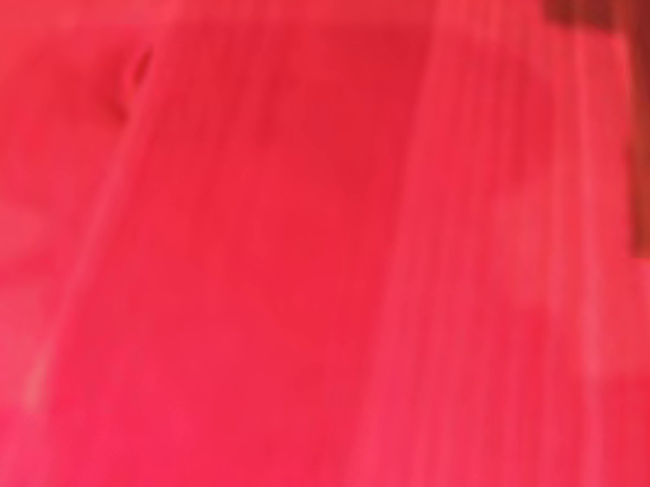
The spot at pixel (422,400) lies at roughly 161 mm from the camera.
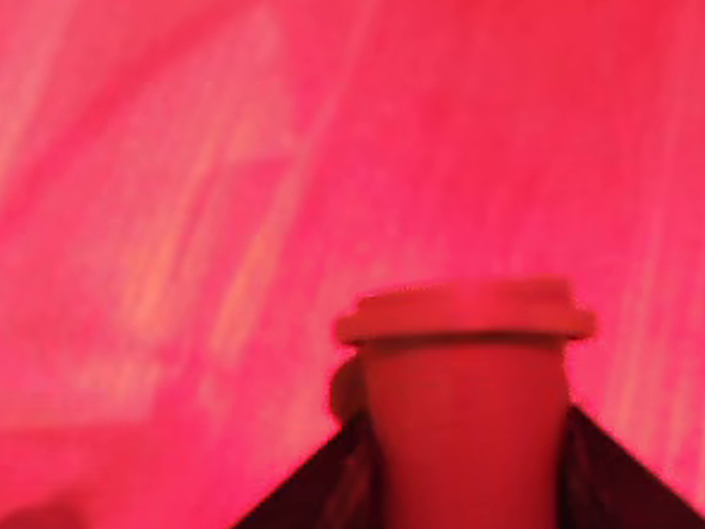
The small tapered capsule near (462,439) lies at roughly 113 mm from the camera.
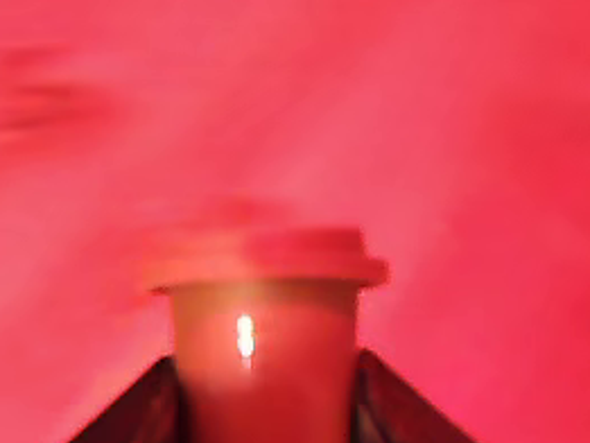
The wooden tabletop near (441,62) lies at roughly 402 mm from the camera.
